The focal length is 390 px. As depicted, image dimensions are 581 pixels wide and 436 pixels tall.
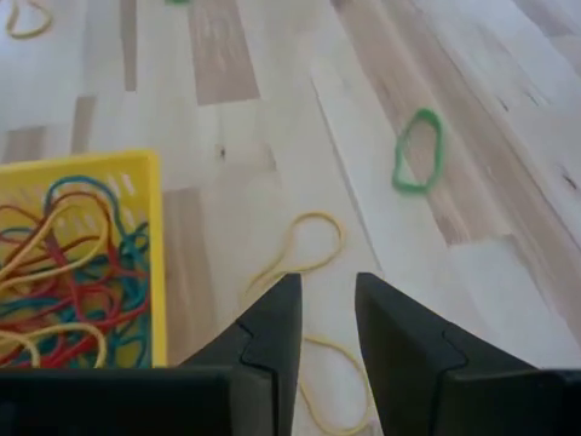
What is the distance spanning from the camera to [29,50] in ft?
1.048

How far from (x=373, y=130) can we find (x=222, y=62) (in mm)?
135

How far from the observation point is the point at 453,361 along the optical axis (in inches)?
2.39

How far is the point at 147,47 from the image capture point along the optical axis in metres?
0.325

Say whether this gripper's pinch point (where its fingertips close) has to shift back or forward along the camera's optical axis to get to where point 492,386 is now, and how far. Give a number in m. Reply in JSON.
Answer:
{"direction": "back", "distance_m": 0.062}

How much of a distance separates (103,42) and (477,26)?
32.7 cm

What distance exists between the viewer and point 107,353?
172 millimetres

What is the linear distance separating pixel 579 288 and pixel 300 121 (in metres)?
0.199

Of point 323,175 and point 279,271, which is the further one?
point 323,175

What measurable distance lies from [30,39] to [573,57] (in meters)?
0.457

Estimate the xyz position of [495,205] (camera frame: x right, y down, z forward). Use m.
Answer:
(0.130, -0.008, 0.247)

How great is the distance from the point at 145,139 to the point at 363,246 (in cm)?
16.3

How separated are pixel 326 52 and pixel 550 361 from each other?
26.7 centimetres

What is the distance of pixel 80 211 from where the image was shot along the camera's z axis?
0.657 feet

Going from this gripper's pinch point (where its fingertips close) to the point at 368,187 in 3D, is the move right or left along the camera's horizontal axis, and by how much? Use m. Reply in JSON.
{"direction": "right", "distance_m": 0.039}

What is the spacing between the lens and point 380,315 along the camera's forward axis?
8.3 centimetres

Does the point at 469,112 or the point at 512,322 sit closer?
the point at 512,322

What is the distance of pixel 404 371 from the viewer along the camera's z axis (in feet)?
0.235

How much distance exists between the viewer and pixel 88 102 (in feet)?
0.945

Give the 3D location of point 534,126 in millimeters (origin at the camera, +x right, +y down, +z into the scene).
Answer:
(179, -67, 286)

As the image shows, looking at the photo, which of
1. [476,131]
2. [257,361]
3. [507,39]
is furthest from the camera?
[507,39]

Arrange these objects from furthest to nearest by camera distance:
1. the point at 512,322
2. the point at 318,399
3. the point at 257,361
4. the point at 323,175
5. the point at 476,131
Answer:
1. the point at 476,131
2. the point at 323,175
3. the point at 512,322
4. the point at 318,399
5. the point at 257,361

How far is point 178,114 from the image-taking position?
284mm

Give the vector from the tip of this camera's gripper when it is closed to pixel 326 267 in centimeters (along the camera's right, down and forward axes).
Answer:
(0.9, 0.8, 11.2)

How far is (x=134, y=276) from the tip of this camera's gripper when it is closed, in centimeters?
12.7

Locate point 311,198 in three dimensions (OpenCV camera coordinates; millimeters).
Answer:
(13, -12, 247)
